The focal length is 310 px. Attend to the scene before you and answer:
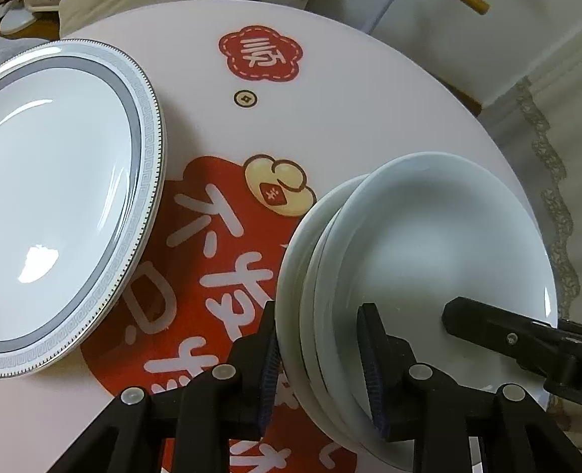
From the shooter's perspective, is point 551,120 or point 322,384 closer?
point 322,384

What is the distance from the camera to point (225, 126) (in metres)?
0.215

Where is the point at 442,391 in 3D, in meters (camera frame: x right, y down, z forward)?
(0.037, 0.039, 0.067)

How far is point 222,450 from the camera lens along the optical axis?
57 mm

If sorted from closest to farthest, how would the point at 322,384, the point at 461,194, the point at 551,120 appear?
1. the point at 322,384
2. the point at 461,194
3. the point at 551,120

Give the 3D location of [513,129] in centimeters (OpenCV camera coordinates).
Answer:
(102.6, -50.2, 115.5)

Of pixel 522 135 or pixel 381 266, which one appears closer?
pixel 381 266

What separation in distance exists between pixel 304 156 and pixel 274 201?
0.143 ft

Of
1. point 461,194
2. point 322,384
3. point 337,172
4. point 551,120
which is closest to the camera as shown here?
point 322,384

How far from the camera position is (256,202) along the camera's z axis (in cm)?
19.9

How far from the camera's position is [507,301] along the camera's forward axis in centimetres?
13.9

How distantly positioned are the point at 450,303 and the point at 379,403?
9.3 cm

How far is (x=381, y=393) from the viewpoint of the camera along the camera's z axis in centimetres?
7.4

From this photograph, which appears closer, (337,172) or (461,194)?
(461,194)

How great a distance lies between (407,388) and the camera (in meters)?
0.073

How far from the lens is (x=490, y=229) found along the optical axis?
14.5cm

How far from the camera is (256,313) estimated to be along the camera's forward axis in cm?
17.7

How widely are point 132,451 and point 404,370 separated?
0.072m

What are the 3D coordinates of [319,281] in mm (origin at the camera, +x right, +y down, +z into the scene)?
(10, 15, 107)

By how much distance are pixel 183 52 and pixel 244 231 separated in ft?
0.559

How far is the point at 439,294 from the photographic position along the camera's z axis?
148mm

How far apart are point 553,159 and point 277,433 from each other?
53.34 inches

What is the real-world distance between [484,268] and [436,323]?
0.040 metres
